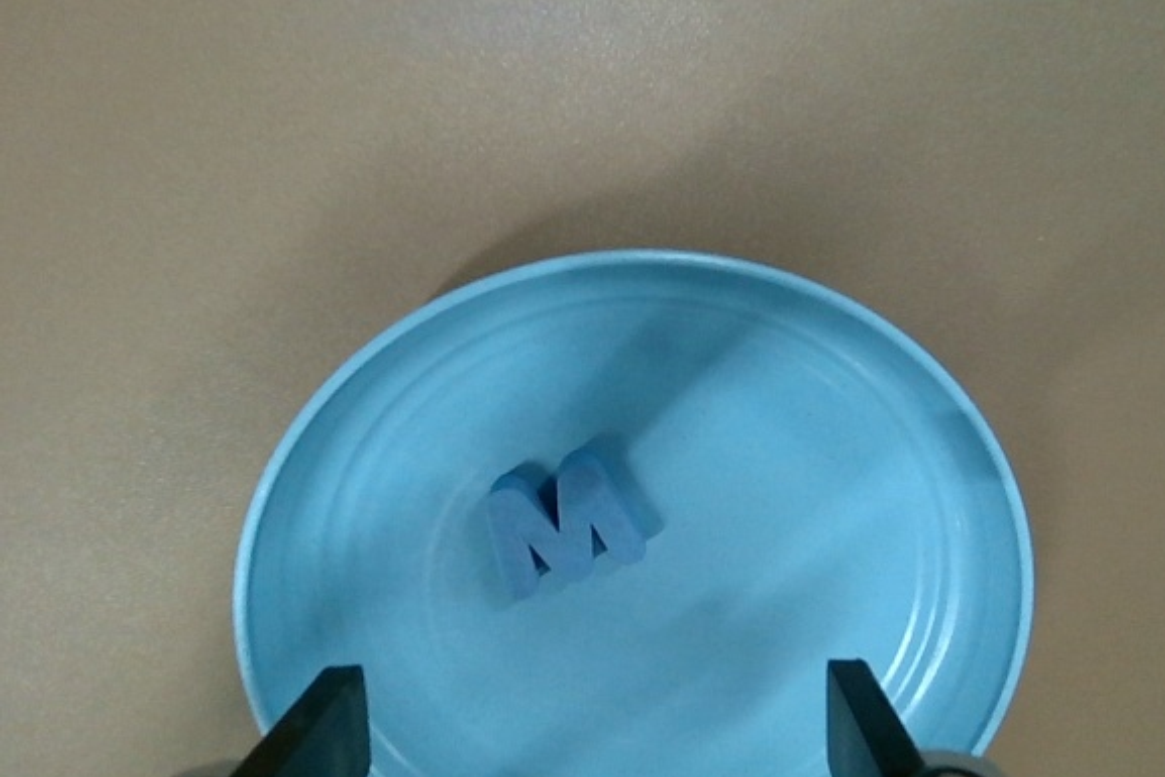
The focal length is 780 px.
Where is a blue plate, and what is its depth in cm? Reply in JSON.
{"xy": [620, 717], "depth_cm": 22.5}
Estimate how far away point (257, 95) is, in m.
0.17
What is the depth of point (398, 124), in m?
0.18
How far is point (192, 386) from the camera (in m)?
0.19
